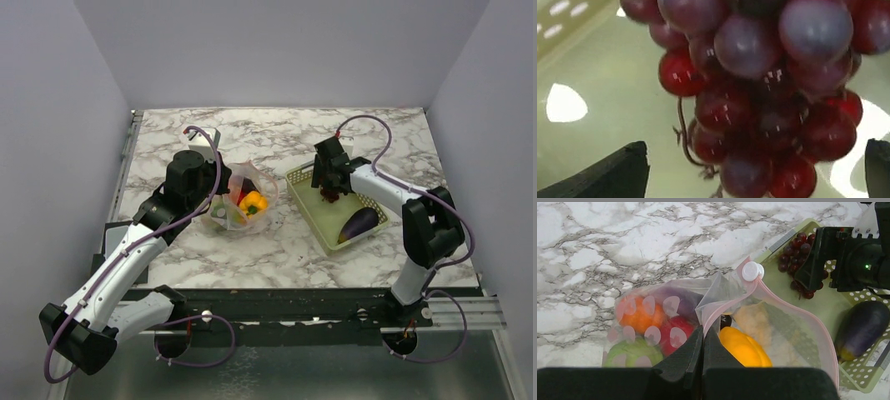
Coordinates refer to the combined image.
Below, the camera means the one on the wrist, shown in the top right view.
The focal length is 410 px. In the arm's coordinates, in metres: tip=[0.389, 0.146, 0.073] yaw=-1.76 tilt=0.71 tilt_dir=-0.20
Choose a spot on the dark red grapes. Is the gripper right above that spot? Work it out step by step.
Dark red grapes: pixel (755, 12)
Going straight down, the gripper lands at: (757, 153)
Offset right in the picture: about 0.002 m
Offset up in the picture: about 0.049 m
Picture right, in the arm's axes = (cos(yaw), sin(yaw)) = (cos(-1.76), sin(-1.76)) = (-0.188, -0.982)
Picture up, in the arm's axes = (-sin(yaw), cos(yaw)) = (0.982, -0.188)
Move = offset right * picture right + offset up * picture up = 0.002 * (-0.188, -0.982) + 0.049 * (0.982, -0.188) = (0.048, -0.011) m
Goal = tip + move = (0.389, 0.146) + (0.048, -0.011) = (0.437, 0.135) m
Distance to move = sqrt(0.048^2 + (-0.011)^2) = 0.049 m
Lined up (within 0.02 m)? 0.049 >= 0.02, so no
